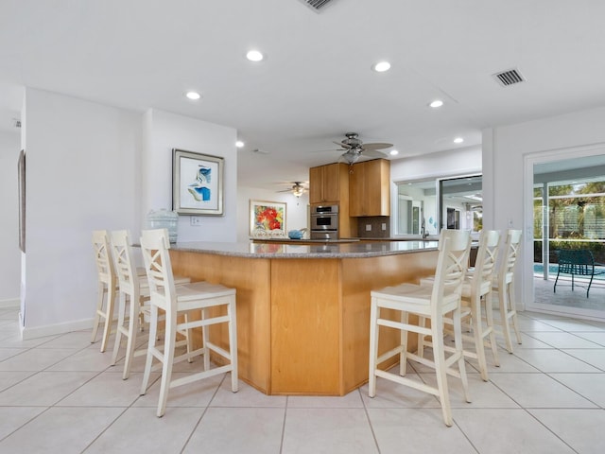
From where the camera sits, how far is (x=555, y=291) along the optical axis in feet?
12.9

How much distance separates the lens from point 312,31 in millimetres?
2193

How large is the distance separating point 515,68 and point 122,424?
148 inches

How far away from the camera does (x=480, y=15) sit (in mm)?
2037

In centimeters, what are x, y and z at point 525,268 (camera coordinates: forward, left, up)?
(407, -284, -52)

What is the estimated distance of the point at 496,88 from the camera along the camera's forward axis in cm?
306

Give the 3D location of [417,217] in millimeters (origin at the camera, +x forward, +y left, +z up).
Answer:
(6164, -2223, 192)

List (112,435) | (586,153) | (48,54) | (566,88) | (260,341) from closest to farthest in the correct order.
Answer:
1. (112,435)
2. (260,341)
3. (48,54)
4. (566,88)
5. (586,153)

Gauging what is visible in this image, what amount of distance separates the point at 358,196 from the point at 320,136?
2029 millimetres

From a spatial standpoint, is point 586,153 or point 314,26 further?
point 586,153

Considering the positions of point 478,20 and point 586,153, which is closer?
point 478,20

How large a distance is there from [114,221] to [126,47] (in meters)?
1.88

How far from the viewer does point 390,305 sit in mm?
1896

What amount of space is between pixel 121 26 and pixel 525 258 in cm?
481

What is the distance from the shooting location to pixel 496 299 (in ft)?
14.7

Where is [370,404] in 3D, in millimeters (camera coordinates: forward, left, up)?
(1858, -394, -1034)

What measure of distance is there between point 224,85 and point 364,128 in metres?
2.00

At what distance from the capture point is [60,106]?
10.5ft

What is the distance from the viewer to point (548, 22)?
6.89 feet

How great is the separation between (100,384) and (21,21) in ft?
8.00

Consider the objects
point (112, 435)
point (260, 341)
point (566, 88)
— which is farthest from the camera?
point (566, 88)

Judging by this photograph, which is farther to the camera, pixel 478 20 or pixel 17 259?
pixel 17 259

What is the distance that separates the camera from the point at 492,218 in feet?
14.0
